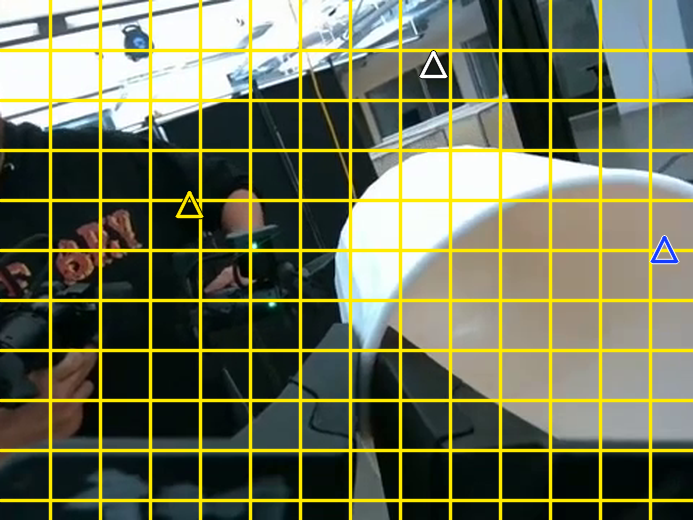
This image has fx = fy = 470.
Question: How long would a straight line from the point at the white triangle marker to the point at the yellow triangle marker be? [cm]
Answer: ~448.3 centimeters

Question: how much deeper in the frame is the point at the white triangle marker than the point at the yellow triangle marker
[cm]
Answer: ~393.8 centimeters

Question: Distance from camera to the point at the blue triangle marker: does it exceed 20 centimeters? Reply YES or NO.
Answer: NO

